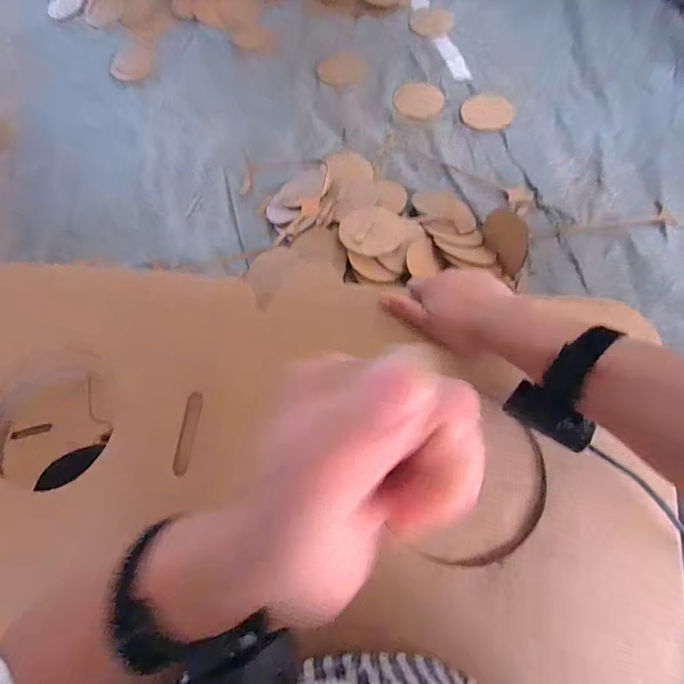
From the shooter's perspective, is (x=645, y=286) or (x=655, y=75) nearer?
(x=645, y=286)

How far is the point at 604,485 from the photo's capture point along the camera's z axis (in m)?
0.34

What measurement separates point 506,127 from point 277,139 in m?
0.74

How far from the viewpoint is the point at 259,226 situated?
114.1 centimetres

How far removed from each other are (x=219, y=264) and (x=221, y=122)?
573 mm

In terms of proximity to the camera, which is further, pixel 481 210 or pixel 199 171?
pixel 199 171

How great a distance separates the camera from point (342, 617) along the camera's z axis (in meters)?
0.34

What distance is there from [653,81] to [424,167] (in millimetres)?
876

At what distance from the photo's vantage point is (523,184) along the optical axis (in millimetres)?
1138

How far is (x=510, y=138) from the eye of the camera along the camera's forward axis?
1.21 metres

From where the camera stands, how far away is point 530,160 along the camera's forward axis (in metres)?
1.18

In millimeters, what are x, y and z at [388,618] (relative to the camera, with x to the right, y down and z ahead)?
(42, 249, 344)

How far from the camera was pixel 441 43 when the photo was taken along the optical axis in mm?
1399

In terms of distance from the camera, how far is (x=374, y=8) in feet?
4.79

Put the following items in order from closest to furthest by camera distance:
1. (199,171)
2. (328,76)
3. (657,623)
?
(657,623) → (199,171) → (328,76)

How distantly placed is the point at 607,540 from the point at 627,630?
68 millimetres

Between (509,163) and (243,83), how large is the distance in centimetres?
97.6

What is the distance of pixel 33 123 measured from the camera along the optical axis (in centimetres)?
128.4

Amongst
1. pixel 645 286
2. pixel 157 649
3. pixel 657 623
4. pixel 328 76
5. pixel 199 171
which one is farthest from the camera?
pixel 328 76

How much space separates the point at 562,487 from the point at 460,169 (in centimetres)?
106.7

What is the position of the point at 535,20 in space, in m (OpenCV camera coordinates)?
(0.720, -1.194, 1.422)

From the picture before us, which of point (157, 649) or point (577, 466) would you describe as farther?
point (577, 466)

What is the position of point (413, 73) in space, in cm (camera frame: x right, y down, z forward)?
(24.9, -94.4, 134.2)
